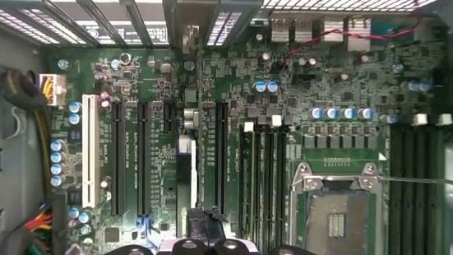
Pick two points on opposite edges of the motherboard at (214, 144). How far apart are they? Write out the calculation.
True size ≈ 27.4 cm
Edges: (53, 138), (389, 151)
Size in the image = √((389 - 53)² + (151 - 138)²) = 336 px
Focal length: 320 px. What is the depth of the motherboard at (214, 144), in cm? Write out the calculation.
Depth = focal length · true size / size in the image = 320 · 27.4 / 336 = 26.1 cm
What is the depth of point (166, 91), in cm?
26.0
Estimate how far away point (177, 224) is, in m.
0.254
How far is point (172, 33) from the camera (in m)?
0.215
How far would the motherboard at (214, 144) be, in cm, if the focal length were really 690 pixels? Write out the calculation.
Depth = focal length · true size / size in the image = 690 · 27.4 / 336 = 56.3 cm
